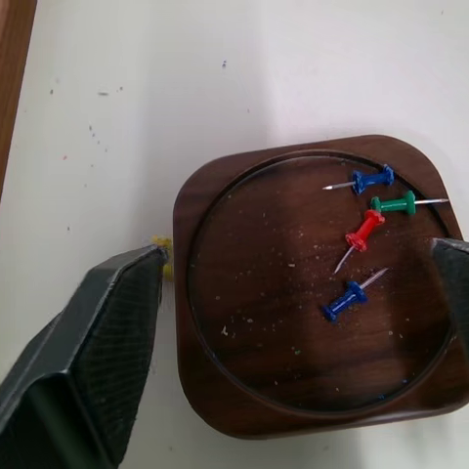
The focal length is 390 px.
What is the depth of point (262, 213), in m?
0.142
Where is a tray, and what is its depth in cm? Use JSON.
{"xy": [248, 392], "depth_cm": 11.5}
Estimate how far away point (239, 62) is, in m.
0.179
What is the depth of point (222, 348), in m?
0.122
